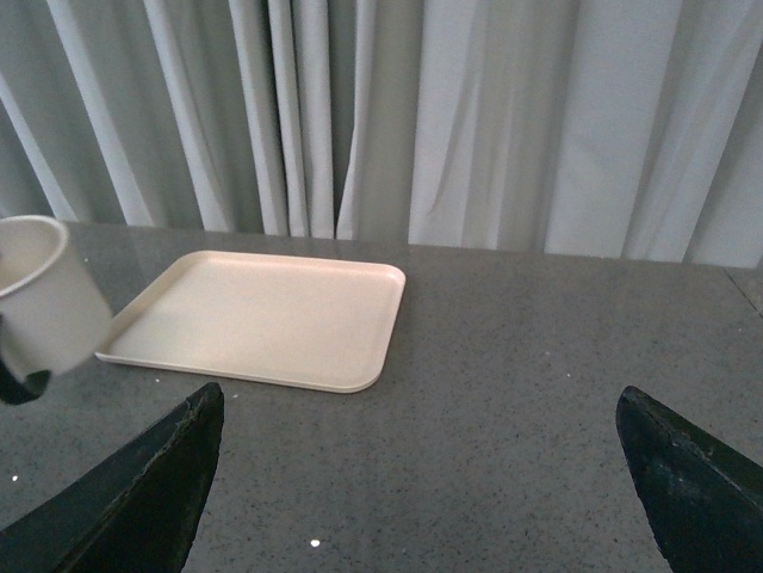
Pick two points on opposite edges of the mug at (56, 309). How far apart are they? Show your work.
Physical size ~ 12.4 cm
Endpoints: (56, 220), (56, 374)
Apparent size = 374 - 220 = 154 px
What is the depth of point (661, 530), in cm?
8.6
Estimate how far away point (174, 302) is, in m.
0.564
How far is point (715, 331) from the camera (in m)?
0.508
